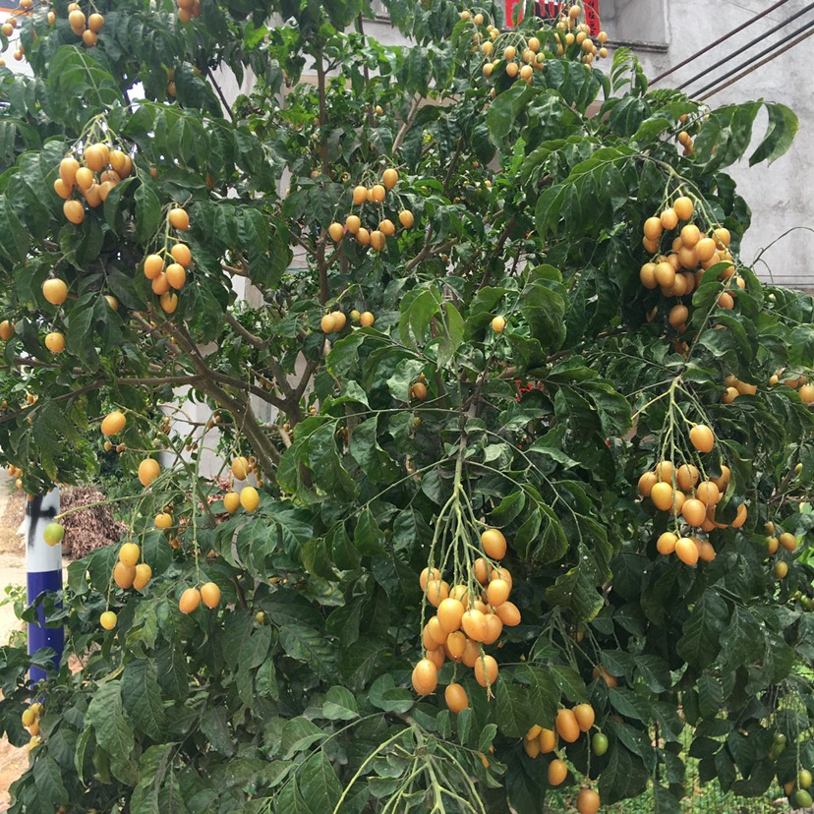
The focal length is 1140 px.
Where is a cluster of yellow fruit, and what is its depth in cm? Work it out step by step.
Position in the image: (466, 621)
Edges: (446, 702), (497, 531)
Size in pixels = √((497 - 446)² + (702 - 531)²) = 178 px
True size ≈ 14.4 cm
Distance from the camera = focal length · true size / size in pixels = 1140 · 14.4 / 178 = 92.2 cm
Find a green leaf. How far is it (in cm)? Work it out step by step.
Position in the image: (113, 730)
Edges: (100, 684), (130, 784)
Size in pixels = √((130 - 100)² + (784 - 684)²) = 104 px
True size ≈ 10.1 cm
Distance from the camera = focal length · true size / size in pixels = 1140 · 10.1 / 104 = 110.7 cm
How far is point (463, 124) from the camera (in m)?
1.510
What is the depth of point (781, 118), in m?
1.155
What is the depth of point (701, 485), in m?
0.981
